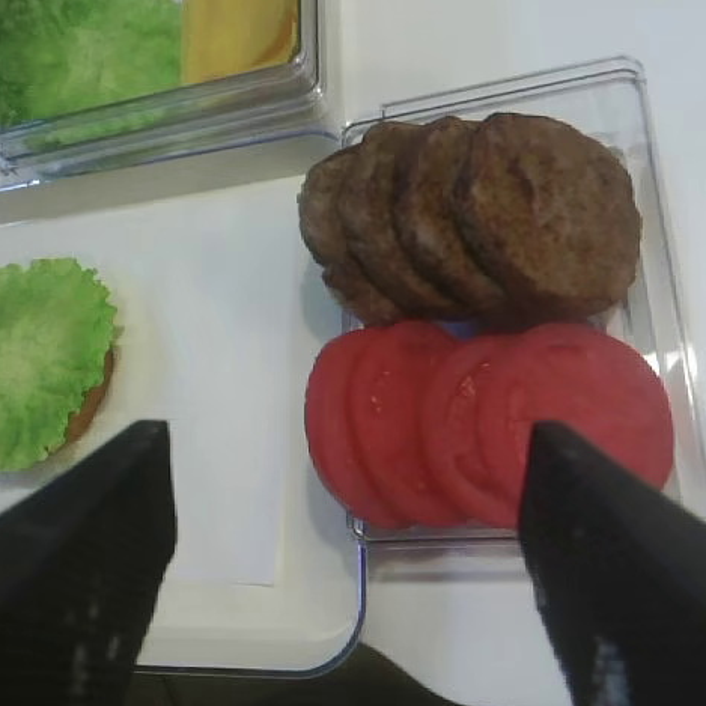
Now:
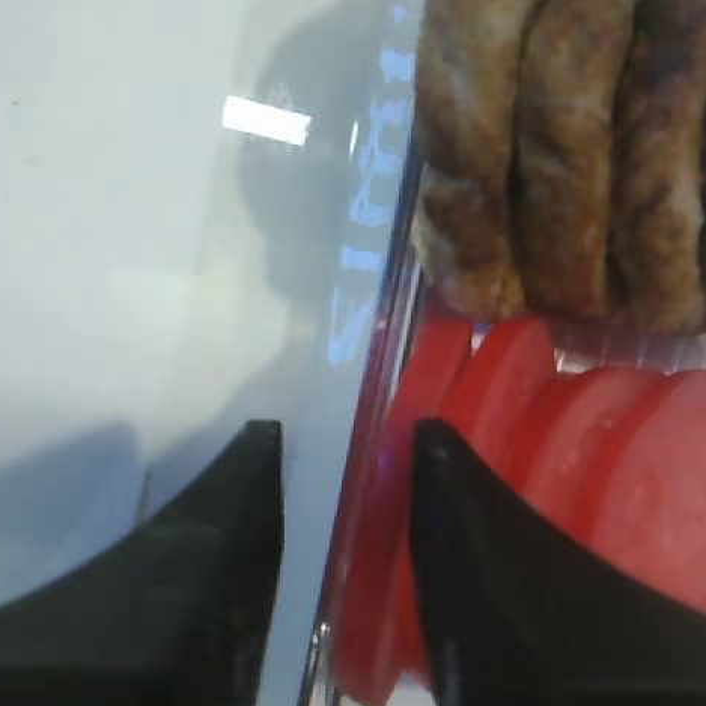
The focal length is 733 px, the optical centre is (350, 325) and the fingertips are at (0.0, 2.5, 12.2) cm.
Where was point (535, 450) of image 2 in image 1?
[430, 383]
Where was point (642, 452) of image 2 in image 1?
[507, 374]
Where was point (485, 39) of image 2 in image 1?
[314, 212]
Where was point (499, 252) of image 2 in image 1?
[362, 288]
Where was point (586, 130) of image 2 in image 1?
[362, 226]
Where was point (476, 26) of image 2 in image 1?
[311, 209]
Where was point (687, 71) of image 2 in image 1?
[408, 188]
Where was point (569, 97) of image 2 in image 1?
[352, 217]
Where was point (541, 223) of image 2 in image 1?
[371, 270]
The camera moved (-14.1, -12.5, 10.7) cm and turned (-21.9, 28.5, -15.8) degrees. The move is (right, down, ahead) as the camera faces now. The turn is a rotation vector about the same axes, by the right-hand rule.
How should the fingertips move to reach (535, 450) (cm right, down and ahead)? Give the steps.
Same point in image 1: (430, 383)
Lens distortion: small
Without the rotation = (430, 383) rotated by (21.9, -28.5, 15.8) degrees = (66, 53)
Disparity in x = 66 − 535 = -469 px
Pixels from centre = 66 − 350 = -284 px
Depth = (focal length × move right − pixels from centre × move ahead) ÷ disparity = (733 × (-14.1) − (-284) × 10.7) ÷ (-469) = (-10335.3 − (-3038.8)) ÷ (-469) = -7296.5 ÷ (-469) = 15.6 cm
Right of the camera = (x − centre x) × depth ÷ focal length = (535 − 350) × 15.6 ÷ 733 = 3.9 cm
Down from the camera = (y − centre y) × depth ÷ focal length = (450 − 325) × 15.6 ÷ 733 = 2.7 cm
From the fingertips = (right, down, depth) − fingertips = (3.9, 2.7, 15.6) − (0.0, 2.5, 12.2) = (3.9, 0.2, 3.4) cm
Is that point where the fingertips would close? no
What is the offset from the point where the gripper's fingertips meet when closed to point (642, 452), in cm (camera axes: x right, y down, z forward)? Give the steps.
Same point in image 1: (507, 374)
Lens distortion: small
Without the rotation = (507, 374) rotated by (21.9, -28.5, 15.8) degrees = (154, 72)
Disparity in x = 154 − 642 = -488 px
Pixels from centre = 154 − 350 = -196 px
Depth = (focal length × move right − pixels from centre × move ahead) ÷ disparity = (733 × (-14.1) − (-196) × 10.7) ÷ (-488) = (-10335.3 − (-2097.2)) ÷ (-488) = -8238.1 ÷ (-488) = 16.9 cm
Right of the camera = (x − centre x) × depth ÷ focal length = (642 − 350) × 16.9 ÷ 733 = 6.7 cm
Down from the camera = (y − centre y) × depth ÷ focal length = (452 − 325) × 16.9 ÷ 733 = 2.9 cm
From the fingertips = (right, down, depth) − fingertips = (6.7, 2.9, 16.9) − (0.0, 2.5, 12.2) = (6.7, 0.4, 4.7) cm
Is that point where the fingertips would close? no
